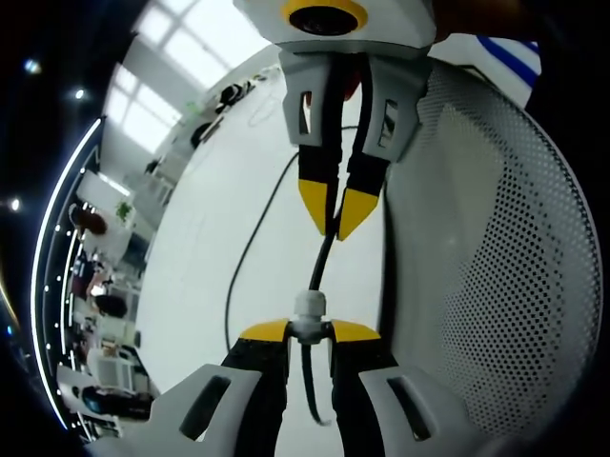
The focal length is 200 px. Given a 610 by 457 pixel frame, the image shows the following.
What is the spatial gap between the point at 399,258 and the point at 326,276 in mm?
118

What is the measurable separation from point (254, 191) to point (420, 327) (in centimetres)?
47.9

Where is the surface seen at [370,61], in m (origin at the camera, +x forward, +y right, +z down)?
(0.069, 0.030, -0.082)

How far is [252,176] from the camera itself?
1.841ft

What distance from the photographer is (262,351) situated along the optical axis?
0.234ft

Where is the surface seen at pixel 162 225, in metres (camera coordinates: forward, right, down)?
(0.921, -0.820, -0.026)

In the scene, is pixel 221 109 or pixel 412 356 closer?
pixel 412 356

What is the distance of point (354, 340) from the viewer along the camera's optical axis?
3.16 inches

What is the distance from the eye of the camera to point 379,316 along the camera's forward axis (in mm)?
248

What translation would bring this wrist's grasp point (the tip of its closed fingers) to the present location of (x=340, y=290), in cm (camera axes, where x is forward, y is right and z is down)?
(17.6, 4.5, 3.4)

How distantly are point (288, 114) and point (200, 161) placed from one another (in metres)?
1.081

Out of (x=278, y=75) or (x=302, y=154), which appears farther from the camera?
(x=278, y=75)

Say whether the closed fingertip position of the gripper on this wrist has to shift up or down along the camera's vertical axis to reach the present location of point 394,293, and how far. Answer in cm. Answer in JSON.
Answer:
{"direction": "down", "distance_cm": 3.0}

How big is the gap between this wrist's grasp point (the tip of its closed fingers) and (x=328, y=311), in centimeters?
18.6

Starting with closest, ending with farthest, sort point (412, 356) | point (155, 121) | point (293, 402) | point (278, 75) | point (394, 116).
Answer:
point (394, 116) < point (412, 356) < point (293, 402) < point (278, 75) < point (155, 121)

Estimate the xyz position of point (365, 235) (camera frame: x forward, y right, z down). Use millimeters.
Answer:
(308, 90, 9)

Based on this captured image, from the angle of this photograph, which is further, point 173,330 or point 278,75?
point 278,75

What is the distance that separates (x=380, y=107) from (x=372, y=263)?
23.9cm

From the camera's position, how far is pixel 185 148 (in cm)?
135.3

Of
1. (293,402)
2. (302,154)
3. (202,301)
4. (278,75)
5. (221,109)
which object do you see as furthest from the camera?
(221,109)

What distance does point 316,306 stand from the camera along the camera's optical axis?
0.357ft

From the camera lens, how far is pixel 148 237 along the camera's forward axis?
2.402m

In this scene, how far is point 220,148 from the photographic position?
0.853 meters

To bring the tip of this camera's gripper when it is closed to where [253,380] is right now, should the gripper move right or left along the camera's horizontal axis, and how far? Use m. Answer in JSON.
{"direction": "left", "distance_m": 0.022}

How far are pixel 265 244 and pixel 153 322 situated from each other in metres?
0.686

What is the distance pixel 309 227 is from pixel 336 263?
0.306 feet

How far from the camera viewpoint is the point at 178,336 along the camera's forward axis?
1.514 ft
